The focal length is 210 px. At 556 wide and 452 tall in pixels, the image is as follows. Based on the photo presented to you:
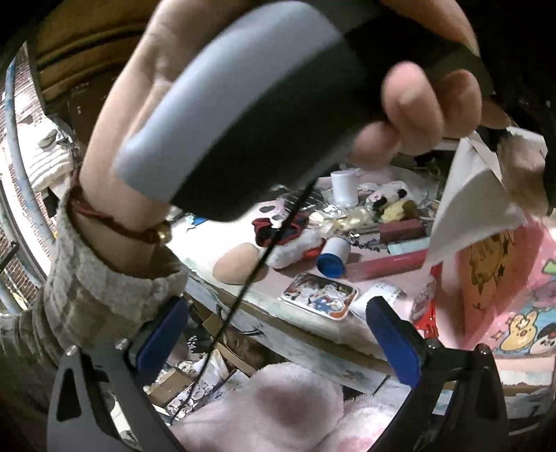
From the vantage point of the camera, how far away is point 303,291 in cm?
20.0

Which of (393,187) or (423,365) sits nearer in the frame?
(423,365)

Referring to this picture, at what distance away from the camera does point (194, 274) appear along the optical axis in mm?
280

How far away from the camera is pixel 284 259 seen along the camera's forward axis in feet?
0.72

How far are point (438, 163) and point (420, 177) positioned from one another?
6.0cm

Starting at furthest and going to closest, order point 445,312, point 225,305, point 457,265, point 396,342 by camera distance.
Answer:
point 225,305
point 457,265
point 445,312
point 396,342

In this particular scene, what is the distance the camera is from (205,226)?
38.1 cm

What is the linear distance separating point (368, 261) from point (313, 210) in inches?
5.50

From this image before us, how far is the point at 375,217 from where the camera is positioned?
0.808 feet

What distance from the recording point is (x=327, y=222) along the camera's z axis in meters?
0.27

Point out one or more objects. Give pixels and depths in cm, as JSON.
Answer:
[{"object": "cartoon tin", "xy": [320, 296], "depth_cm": 19.1}, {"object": "tabletop", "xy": [268, 299], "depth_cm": 21.2}, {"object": "blue-capped tube", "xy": [334, 257], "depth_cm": 19.7}]

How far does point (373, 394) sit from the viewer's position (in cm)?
19.5

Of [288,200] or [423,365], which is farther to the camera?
[288,200]

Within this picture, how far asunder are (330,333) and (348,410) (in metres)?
0.21

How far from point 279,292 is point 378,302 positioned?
126mm

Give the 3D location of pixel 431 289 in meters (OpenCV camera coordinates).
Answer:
(0.143, 0.051, 0.157)

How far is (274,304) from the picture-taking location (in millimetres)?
205

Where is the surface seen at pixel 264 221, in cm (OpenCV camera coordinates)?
(-1.5, -1.7, 25.1)
